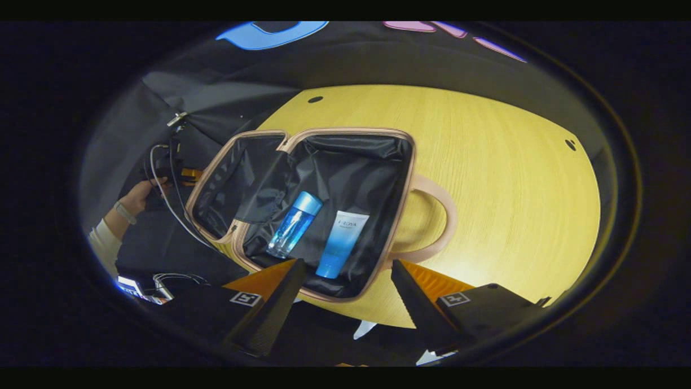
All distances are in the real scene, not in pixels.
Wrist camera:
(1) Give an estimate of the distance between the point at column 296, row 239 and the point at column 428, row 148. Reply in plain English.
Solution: Around 0.314 m.
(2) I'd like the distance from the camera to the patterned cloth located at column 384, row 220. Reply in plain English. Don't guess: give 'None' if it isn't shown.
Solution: None
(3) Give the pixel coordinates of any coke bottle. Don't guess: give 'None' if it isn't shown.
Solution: None
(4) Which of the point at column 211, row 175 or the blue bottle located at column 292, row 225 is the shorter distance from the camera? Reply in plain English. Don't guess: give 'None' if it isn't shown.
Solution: The blue bottle located at column 292, row 225 is in front.
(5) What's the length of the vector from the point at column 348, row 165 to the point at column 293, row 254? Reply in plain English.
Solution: Approximately 0.198 m.
